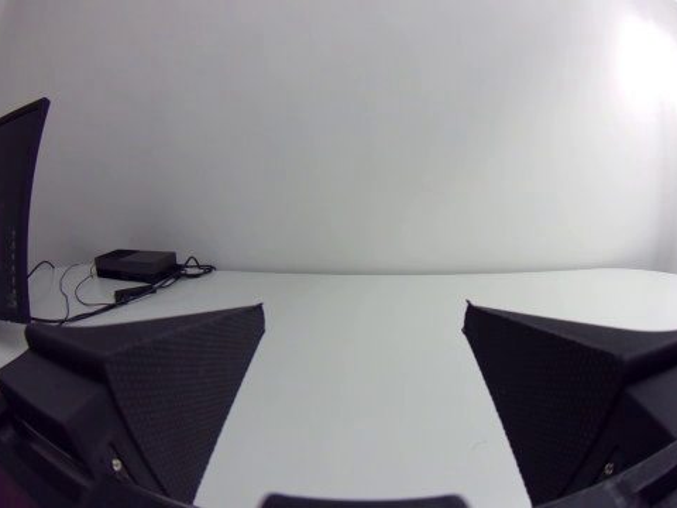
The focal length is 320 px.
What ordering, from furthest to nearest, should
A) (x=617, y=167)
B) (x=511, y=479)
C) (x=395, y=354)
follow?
(x=617, y=167) > (x=395, y=354) > (x=511, y=479)

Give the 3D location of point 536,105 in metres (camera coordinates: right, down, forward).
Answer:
(0.508, -0.377, 0.645)

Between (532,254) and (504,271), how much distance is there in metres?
0.095

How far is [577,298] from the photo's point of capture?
556mm

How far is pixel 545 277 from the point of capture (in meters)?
0.709

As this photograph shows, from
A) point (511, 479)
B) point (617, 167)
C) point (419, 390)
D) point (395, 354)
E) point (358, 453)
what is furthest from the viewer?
point (617, 167)

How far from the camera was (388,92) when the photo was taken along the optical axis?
67.9 cm

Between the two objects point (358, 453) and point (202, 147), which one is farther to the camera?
point (202, 147)

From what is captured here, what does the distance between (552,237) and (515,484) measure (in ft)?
2.426

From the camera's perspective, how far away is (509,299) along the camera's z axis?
593mm

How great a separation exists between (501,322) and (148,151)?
3.125 feet

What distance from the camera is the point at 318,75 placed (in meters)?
0.681

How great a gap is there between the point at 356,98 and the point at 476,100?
0.295m

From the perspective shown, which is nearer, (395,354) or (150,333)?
(150,333)

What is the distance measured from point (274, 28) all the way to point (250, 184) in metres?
0.407

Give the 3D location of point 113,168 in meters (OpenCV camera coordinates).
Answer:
(-0.704, -0.245, 0.789)

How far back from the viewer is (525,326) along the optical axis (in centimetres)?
7.3

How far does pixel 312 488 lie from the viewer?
223 mm

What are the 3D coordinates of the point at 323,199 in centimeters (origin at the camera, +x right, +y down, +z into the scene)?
(-3.6, -13.0, 76.6)

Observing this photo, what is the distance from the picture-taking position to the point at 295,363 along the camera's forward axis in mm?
426

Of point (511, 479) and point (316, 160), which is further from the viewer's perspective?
point (316, 160)

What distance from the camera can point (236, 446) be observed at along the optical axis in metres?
0.268

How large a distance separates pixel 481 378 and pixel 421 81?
0.647 m
